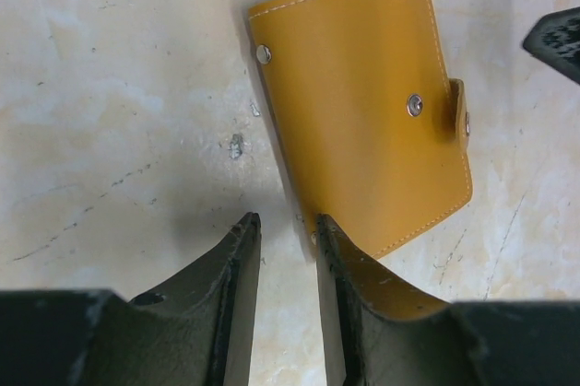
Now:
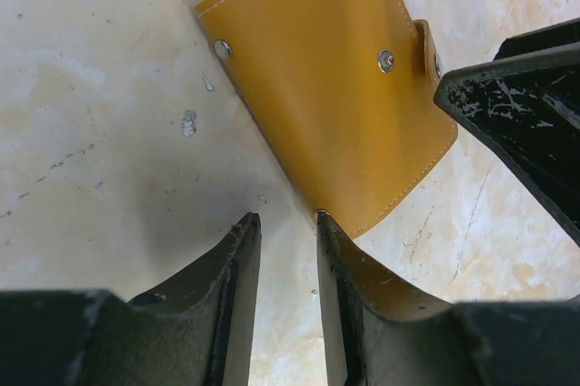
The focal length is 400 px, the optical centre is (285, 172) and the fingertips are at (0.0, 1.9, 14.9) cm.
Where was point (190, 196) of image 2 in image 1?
[233, 214]
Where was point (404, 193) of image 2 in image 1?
[437, 220]
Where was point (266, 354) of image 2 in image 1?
[296, 365]
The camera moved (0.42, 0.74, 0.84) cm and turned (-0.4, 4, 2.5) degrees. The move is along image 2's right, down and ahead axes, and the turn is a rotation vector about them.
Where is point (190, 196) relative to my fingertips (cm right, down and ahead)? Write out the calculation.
Same point in image 1: (233, 214)
Lens distortion: small
With the camera's turn undone = (233, 214) rotated by (0.4, -4, -2.5) degrees = (206, 215)
Shift in y = 215 − 196 = 19 px
Pixels from centre = 215 − 172 = 43 px
Depth = (focal length × move down − pixels from centre × move ahead) / shift = (400 × 0.74 − 43 × 0.84) / 19 = (296 − 36.12) / 19 = 259.88 / 19 = 13.7 cm
Right of the camera = (x − centre x) × depth / focal length = (190 − 285) × 13.7 / 400 = -3.3 cm
Down from the camera = (y − centre y) × depth / focal length = (196 − 172) × 13.7 / 400 = 0.8 cm
Offset = (right, down, depth) − fingertips = (-3.3, 0.8, 13.7) − (0.0, 1.9, 14.9) = (-3.3, -1.1, -1.2) cm
Is that point where the fingertips would close? maybe
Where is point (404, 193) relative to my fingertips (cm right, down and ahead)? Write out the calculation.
Same point in image 1: (437, 220)
Lens distortion: small, but there's too little parallax to triangulate reliably
Depth ≈ 16.9 cm
Right of the camera = (x − centre x) × depth / focal length = (404 − 285) × 16.9 / 400 = 5.0 cm
Down from the camera = (y − centre y) × depth / focal length = (193 − 172) × 16.9 / 400 = 0.9 cm
Offset = (right, down, depth) − fingertips = (5.0, 0.9, 16.9) − (0.0, 1.9, 14.9) = (5.0, -1.0, 2.0) cm
Is that point where the fingertips would close? no
